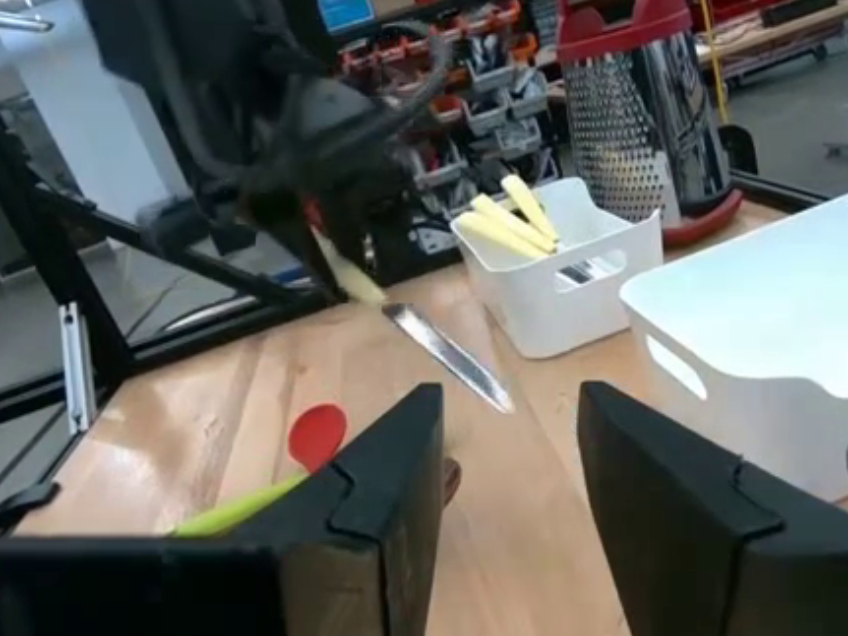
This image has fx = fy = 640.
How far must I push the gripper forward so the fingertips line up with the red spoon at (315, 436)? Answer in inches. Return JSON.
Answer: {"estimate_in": 11.4}
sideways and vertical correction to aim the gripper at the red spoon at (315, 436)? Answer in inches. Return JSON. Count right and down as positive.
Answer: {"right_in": -4.1, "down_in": 7.4}
